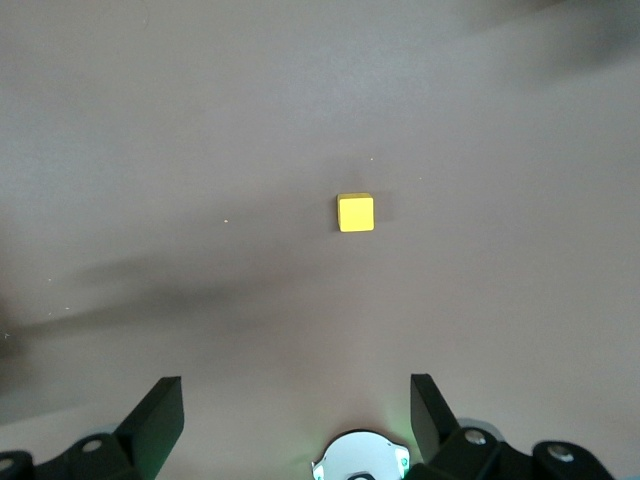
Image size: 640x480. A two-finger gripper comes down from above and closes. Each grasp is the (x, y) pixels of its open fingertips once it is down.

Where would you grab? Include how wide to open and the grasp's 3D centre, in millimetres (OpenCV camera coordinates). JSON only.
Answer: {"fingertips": [[331, 212], [376, 208]], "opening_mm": 70, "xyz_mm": [48, -47, 593]}

